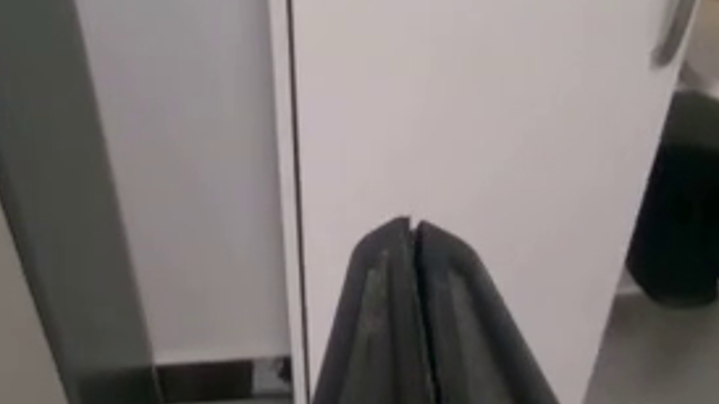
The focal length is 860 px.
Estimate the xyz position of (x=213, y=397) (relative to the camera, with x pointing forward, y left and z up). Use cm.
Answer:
(103.2, 17.8, -23.7)

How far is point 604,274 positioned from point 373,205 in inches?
7.29

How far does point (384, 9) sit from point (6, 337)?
33.8cm

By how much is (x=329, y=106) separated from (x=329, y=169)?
0.141ft

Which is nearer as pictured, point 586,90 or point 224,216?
point 586,90

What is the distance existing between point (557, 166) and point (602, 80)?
6.2 centimetres

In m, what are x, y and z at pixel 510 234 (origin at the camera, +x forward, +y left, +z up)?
(0.579, -0.098, -0.023)

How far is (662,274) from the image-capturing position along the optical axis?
0.72m

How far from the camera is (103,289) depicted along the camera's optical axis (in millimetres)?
741

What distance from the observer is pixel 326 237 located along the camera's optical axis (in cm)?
55.5

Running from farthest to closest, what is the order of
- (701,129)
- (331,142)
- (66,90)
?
1. (701,129)
2. (66,90)
3. (331,142)

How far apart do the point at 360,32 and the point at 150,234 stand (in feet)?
1.57

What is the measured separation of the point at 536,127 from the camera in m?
0.53

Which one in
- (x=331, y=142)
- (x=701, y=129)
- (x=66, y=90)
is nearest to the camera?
(x=331, y=142)

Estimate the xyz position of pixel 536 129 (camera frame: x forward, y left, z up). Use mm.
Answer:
(527, -104, 42)

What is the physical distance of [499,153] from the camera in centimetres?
53.4

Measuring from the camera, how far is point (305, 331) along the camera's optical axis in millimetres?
607

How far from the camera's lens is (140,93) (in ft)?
2.56

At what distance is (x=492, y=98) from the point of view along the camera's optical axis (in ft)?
1.67

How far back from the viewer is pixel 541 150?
538 mm

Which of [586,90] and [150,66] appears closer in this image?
[586,90]

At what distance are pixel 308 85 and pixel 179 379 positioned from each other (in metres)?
0.62

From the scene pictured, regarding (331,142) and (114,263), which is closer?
(331,142)
